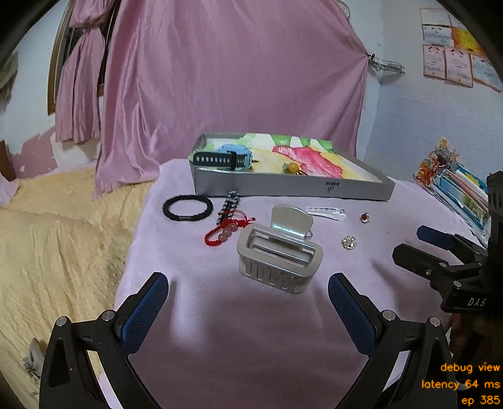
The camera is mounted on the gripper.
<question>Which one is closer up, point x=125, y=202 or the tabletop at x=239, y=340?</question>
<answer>the tabletop at x=239, y=340</answer>
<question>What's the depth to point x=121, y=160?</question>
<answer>about 29.0 inches</answer>
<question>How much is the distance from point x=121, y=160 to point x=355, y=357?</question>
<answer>about 39.4 inches</answer>
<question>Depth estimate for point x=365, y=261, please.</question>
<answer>about 6.6 inches</answer>
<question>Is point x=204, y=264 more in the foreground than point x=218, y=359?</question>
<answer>no</answer>
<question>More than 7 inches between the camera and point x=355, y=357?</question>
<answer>no</answer>
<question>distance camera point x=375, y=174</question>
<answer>about 13.1 inches</answer>
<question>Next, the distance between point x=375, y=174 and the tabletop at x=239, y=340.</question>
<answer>about 15.6 inches</answer>
